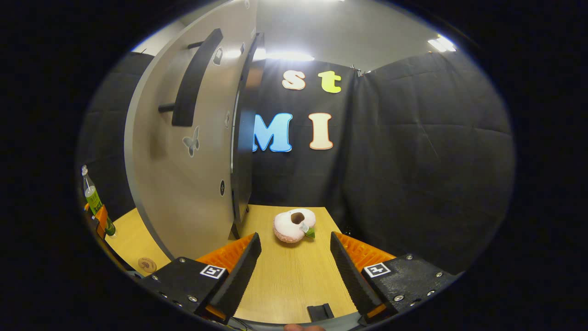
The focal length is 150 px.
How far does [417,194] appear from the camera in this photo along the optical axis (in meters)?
0.519

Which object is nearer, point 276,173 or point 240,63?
point 240,63

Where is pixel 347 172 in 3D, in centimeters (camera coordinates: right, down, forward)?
(37.1, 2.5, 99.6)

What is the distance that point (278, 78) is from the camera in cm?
97.9

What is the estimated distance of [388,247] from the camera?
0.598m

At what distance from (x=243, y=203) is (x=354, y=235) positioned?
2.673 ft

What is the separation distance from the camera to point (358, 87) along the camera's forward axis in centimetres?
96.1

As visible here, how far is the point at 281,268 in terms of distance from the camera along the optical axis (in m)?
0.377

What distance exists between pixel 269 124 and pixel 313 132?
11.88 inches

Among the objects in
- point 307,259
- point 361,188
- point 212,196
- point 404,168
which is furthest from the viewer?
point 361,188

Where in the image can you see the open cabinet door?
[183,174]

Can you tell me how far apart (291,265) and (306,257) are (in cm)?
7.0

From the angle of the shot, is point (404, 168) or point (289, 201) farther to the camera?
point (289, 201)

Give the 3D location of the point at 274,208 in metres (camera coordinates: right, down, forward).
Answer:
(-0.110, 0.239, 0.756)

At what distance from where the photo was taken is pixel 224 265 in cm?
7.8

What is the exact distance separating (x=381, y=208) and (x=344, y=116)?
77.3 cm

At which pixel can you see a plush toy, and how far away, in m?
(294, 225), 0.504 m

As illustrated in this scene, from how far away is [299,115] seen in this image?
38.01 inches

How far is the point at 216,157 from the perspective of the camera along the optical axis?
290 mm
